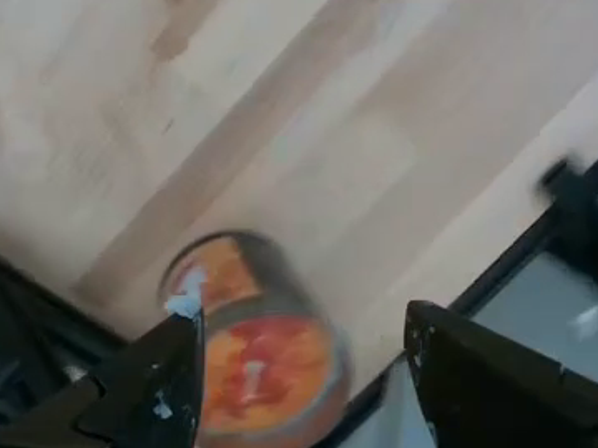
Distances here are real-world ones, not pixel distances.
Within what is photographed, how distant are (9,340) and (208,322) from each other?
8.9cm

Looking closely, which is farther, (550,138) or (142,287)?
(550,138)

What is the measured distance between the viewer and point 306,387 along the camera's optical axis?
0.229 m

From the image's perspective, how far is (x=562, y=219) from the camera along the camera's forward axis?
0.343 meters

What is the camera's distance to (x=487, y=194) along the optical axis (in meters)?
0.328

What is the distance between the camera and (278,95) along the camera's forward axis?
0.884ft

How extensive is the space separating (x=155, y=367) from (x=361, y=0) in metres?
0.235

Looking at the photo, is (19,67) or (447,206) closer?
(19,67)

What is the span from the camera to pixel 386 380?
35.5cm

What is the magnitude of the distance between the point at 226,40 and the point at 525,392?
22.1 cm

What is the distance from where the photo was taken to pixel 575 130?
1.078 ft

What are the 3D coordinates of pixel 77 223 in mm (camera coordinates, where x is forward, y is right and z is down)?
(263, -113, 0)

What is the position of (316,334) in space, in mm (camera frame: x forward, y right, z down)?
(221, 7, 45)

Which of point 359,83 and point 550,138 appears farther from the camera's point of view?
point 550,138

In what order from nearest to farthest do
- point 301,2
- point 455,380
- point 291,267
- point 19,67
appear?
point 455,380 → point 19,67 → point 301,2 → point 291,267

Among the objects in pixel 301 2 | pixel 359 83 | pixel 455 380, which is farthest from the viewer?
pixel 359 83

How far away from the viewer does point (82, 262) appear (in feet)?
0.892

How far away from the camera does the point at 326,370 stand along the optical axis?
0.228 metres

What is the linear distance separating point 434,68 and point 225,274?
6.08 inches

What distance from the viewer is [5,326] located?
0.737 feet

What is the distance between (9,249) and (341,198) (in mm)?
176

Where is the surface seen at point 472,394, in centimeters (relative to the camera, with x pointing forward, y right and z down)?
(8.2, 2.5, 2.5)

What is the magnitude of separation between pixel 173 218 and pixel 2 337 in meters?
0.099
